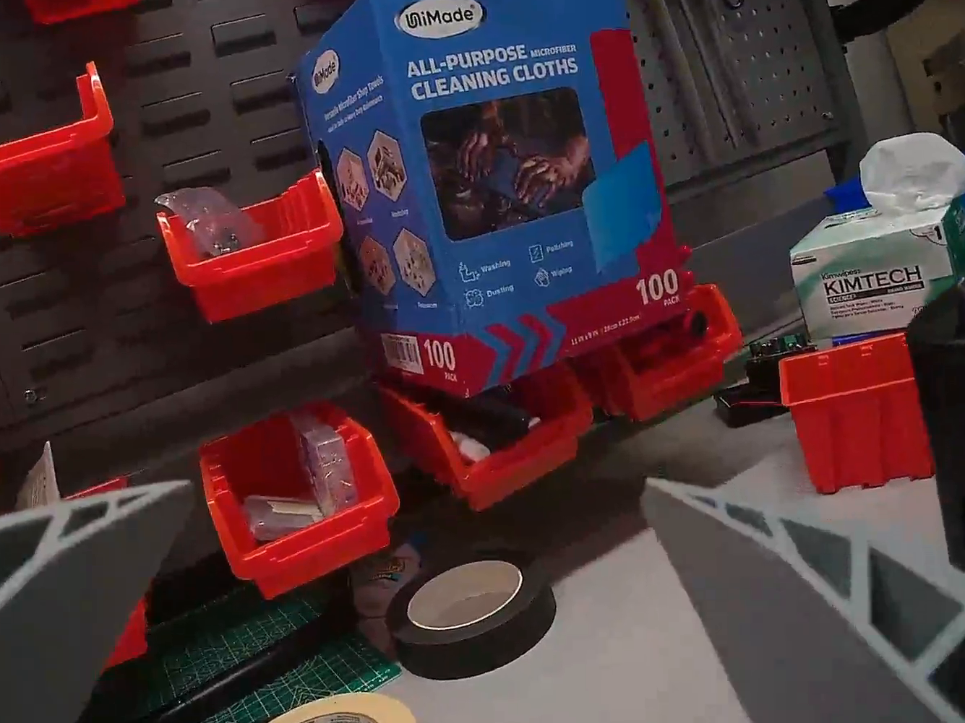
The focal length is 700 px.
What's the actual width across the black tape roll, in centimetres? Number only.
10.3
